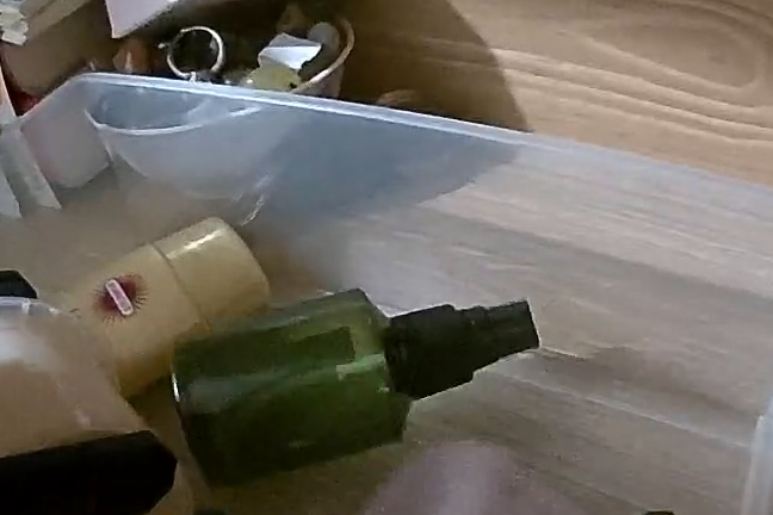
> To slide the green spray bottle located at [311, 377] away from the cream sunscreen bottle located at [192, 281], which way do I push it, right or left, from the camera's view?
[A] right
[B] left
[A] right
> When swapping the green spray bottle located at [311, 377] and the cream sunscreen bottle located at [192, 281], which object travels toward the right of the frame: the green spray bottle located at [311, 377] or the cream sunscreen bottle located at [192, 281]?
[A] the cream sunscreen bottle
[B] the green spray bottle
[A] the cream sunscreen bottle
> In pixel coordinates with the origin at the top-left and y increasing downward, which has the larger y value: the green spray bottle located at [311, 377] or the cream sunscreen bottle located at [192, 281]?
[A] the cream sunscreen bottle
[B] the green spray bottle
[B] the green spray bottle
